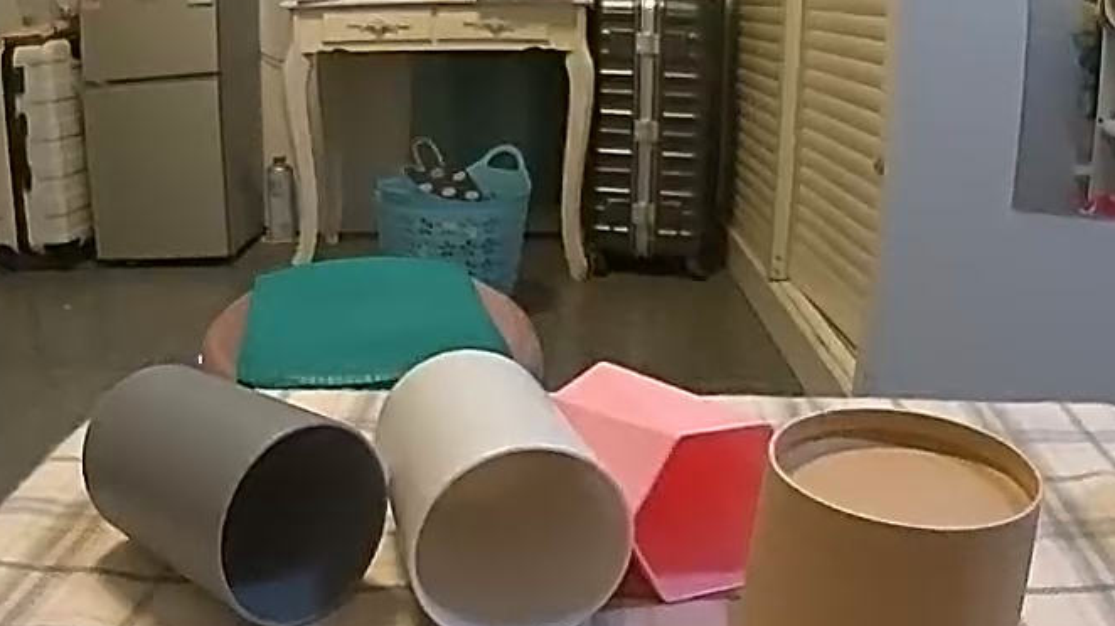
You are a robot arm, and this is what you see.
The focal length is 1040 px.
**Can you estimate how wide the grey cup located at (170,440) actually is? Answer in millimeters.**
63 millimeters

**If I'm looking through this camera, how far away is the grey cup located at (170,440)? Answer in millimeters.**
333 millimeters

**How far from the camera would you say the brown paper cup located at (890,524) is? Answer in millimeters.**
219 millimeters

